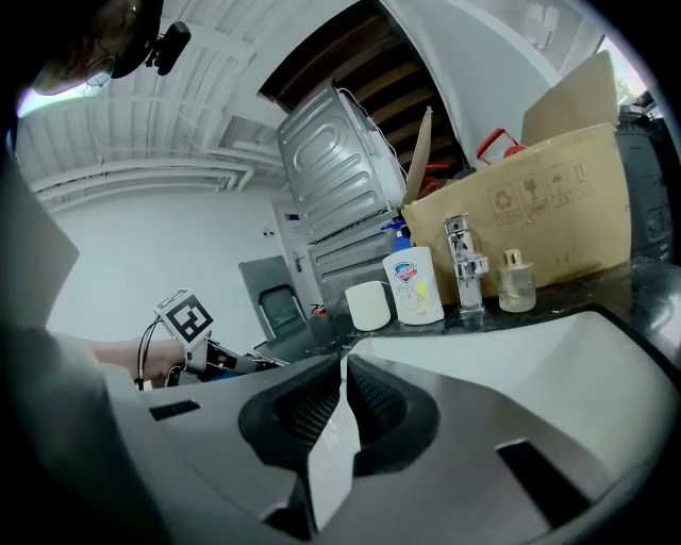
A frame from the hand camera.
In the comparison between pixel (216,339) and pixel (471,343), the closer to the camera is pixel (471,343).
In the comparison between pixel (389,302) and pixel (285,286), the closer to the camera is pixel (389,302).
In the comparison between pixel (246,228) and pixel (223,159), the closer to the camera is pixel (223,159).
